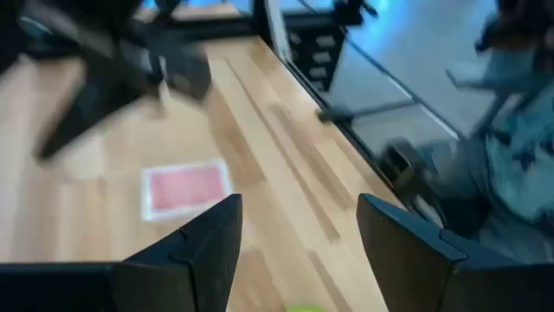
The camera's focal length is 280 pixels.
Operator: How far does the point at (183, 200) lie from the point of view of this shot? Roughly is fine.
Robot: 296 millimeters
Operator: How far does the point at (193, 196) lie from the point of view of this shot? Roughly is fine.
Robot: 300 millimeters
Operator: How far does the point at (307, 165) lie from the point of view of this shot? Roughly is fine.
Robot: 372 millimeters
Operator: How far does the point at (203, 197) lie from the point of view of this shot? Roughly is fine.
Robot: 301 millimeters
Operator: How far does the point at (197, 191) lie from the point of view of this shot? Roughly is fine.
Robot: 305 millimeters
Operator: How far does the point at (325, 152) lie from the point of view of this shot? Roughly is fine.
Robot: 392 millimeters
